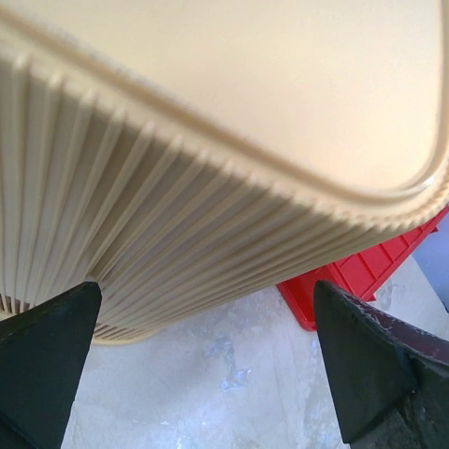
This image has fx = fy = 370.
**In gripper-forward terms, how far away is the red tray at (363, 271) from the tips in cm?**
15.0 centimetres

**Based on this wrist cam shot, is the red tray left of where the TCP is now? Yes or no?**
no

